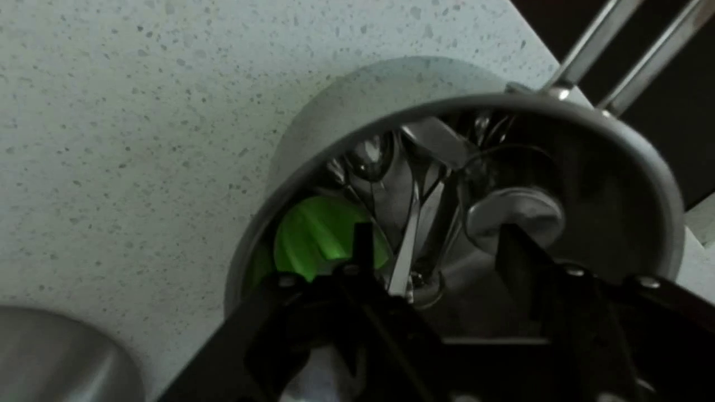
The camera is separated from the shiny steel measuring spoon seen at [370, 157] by 220 mm.
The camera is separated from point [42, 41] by 185 mm.
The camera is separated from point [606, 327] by 89 mm.
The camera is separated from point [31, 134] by 206 mm.
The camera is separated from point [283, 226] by 192 mm.
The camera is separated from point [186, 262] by 256 mm.
